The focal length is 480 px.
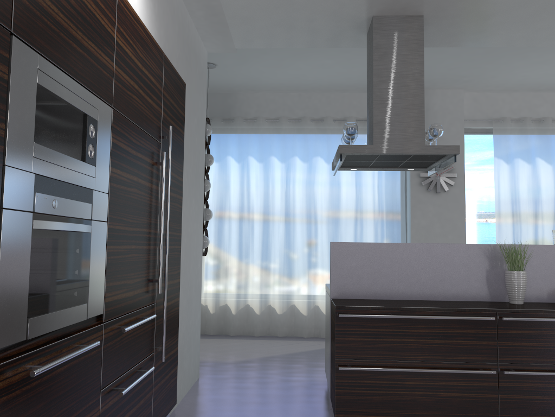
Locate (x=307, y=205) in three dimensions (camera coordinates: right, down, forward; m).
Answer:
(0.42, -0.04, 6.80)

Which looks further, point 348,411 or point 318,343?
point 318,343

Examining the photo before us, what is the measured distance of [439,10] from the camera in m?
3.93

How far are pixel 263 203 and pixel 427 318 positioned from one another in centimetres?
386

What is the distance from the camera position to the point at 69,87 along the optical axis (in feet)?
6.05

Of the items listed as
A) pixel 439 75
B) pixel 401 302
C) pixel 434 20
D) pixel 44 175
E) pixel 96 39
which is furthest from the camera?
pixel 439 75

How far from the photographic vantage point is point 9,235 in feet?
4.83

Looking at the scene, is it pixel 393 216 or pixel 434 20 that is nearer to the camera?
pixel 434 20

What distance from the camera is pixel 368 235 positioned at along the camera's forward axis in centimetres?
676

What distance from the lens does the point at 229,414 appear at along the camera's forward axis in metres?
3.60

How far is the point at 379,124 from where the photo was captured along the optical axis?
156 inches

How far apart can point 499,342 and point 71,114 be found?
2980 mm

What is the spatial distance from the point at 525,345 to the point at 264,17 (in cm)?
323

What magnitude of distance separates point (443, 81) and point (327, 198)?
2.21 m

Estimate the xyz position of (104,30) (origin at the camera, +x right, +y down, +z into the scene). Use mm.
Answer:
(-781, -803, 2167)

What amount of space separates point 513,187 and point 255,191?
3608mm

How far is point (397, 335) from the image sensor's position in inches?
130

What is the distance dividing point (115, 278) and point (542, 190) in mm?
6318

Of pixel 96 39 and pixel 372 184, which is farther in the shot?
pixel 372 184

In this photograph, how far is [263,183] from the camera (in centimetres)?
685

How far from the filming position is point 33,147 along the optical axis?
5.25ft

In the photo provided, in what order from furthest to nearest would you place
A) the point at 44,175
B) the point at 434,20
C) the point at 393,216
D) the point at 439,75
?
the point at 393,216 → the point at 439,75 → the point at 434,20 → the point at 44,175

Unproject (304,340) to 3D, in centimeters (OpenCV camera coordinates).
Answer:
(37, 178, 652)
